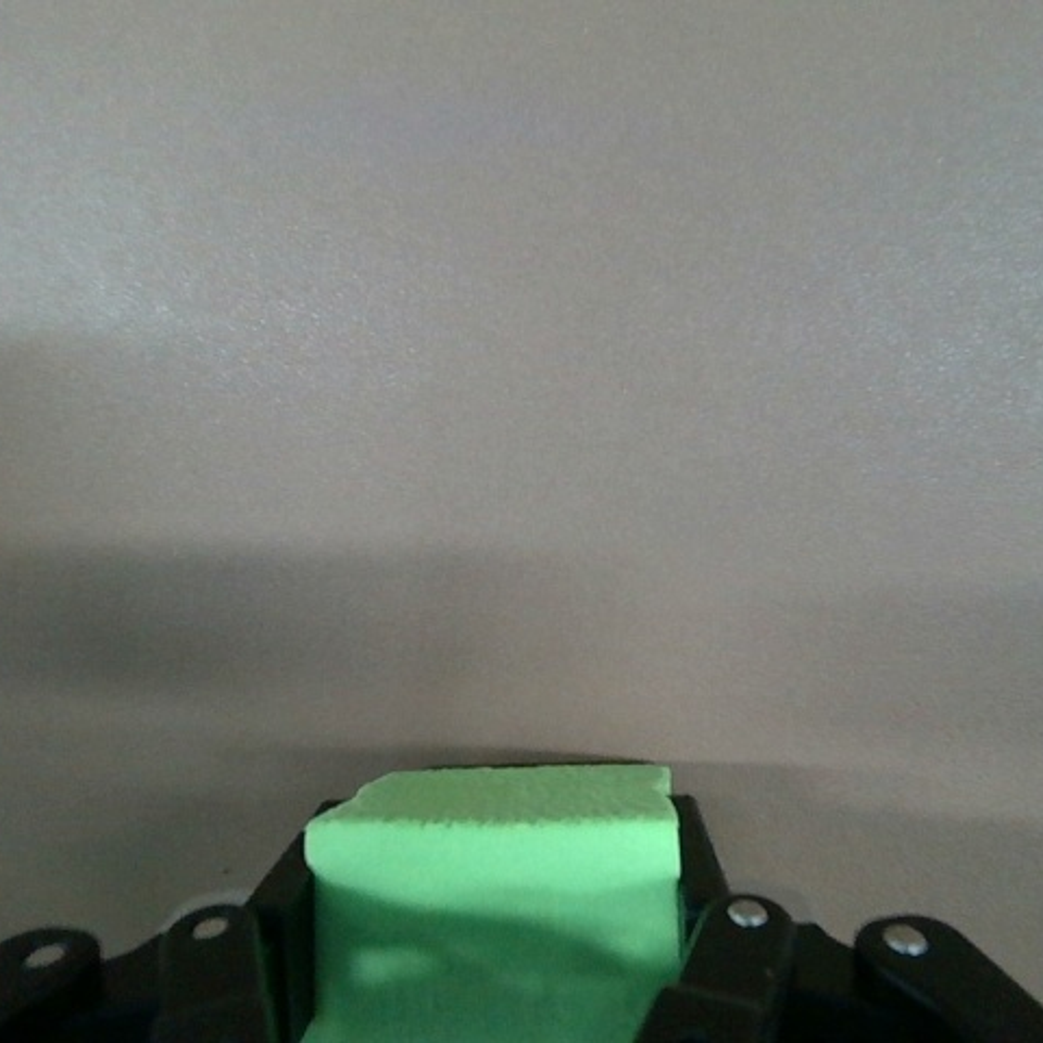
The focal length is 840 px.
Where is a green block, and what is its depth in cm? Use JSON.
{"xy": [498, 902], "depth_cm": 12.4}
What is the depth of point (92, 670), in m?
0.199
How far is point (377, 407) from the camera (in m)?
0.188
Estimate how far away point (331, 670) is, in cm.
19.2
